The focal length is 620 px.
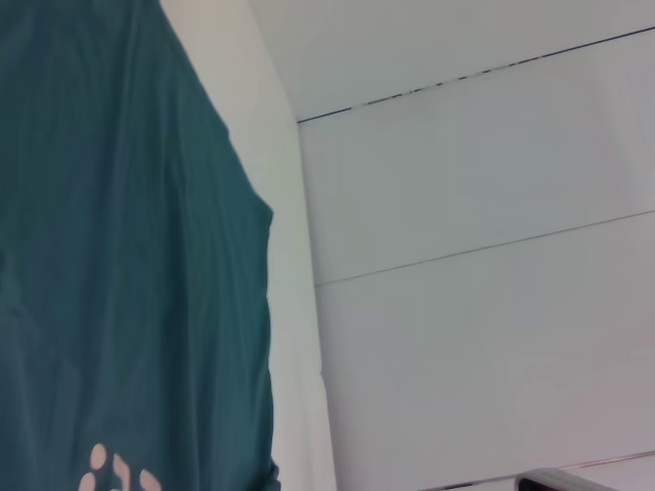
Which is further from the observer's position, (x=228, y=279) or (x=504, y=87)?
(x=504, y=87)

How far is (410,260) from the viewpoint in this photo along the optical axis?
3.648 feet

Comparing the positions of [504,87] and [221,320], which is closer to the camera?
[221,320]

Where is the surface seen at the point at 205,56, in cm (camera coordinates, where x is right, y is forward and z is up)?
(-14.1, 76.0, 23.5)

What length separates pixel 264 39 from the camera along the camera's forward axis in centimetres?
115.0

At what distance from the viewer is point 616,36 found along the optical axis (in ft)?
3.928

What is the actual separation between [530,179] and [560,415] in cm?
41.8

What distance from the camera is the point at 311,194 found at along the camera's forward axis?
123.7cm

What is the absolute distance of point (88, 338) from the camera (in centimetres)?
37.3

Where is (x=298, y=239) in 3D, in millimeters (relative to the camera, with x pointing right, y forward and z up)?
(-40, 1077, 18)

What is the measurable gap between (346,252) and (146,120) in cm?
65.9

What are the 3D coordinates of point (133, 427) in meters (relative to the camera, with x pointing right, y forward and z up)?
(-0.121, 0.404, -0.114)

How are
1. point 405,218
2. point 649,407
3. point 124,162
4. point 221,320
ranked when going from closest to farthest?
point 124,162
point 221,320
point 649,407
point 405,218

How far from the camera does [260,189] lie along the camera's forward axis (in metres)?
0.886

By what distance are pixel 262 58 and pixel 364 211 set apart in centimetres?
33.3

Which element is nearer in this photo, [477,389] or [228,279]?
[228,279]

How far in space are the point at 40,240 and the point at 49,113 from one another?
9.0cm

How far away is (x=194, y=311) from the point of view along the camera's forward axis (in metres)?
0.533

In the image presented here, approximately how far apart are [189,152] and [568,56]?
894 millimetres

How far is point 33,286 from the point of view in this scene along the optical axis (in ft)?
1.097

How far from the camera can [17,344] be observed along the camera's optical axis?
28.7 cm

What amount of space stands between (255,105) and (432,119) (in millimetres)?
421

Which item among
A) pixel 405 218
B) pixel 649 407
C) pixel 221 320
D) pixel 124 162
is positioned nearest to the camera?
pixel 124 162
